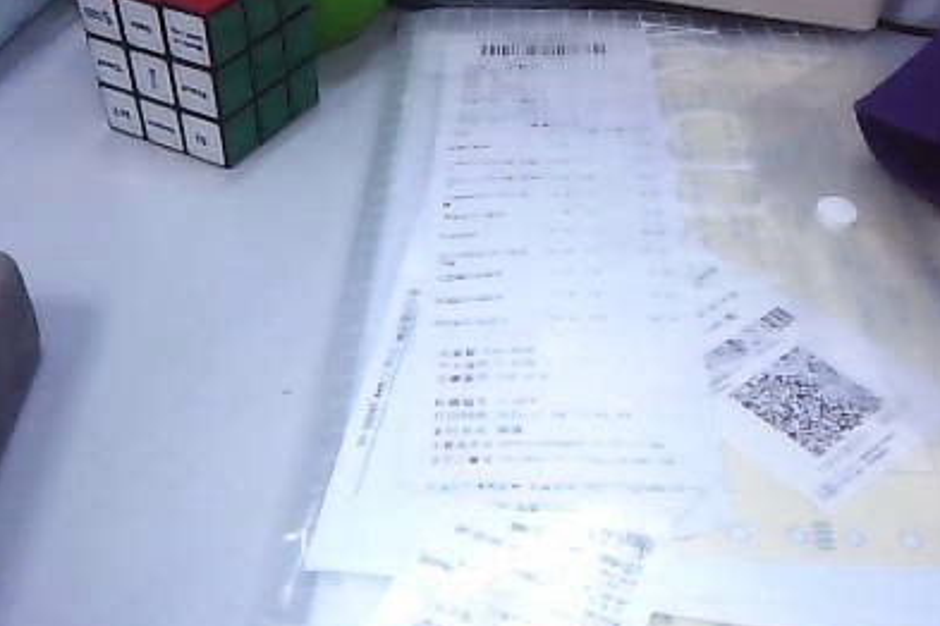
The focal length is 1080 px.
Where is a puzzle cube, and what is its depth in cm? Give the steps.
Location: (194, 17)
Endpoints: (97, 73), (310, 18)
Apparent size = sqrt((310 - 97)^2 + (73 - 18)^2) = 220 px
Actual size ≈ 7.9 cm
Depth = focal length * actual size / apparent size = 1080 * 7.9 / 220 = 38.8 cm
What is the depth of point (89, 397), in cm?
30.4
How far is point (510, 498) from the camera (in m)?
0.262
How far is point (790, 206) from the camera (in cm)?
34.1
